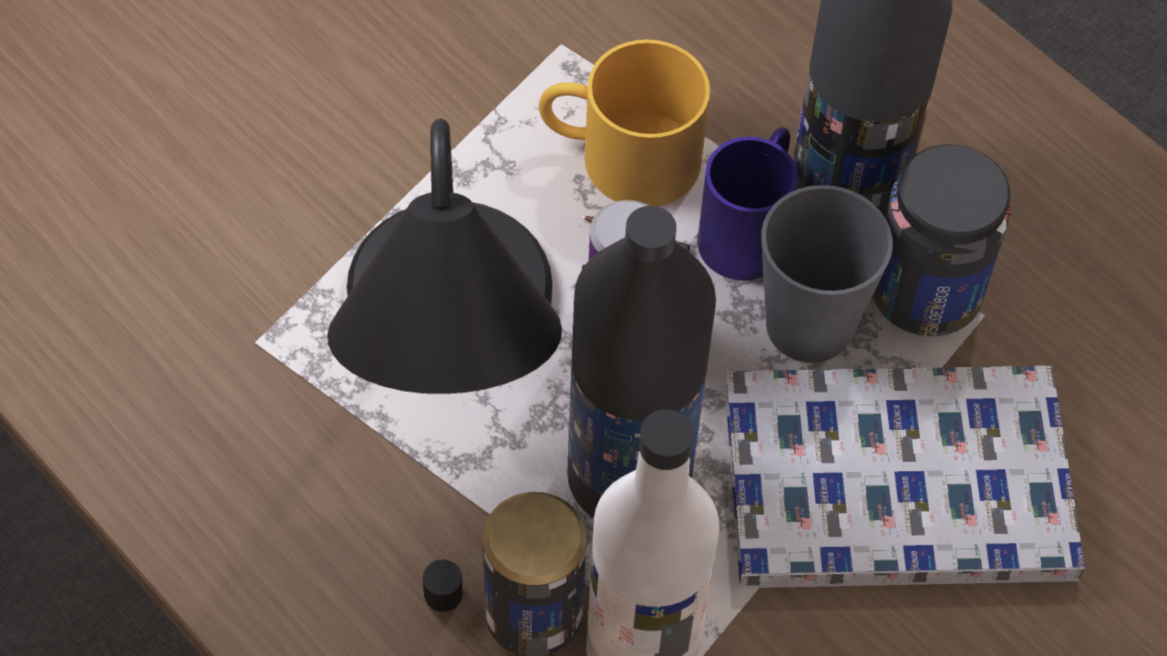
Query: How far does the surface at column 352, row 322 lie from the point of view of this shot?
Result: 5 ft
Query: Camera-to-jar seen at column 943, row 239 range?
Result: 5 ft
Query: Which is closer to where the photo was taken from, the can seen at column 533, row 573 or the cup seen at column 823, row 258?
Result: the can
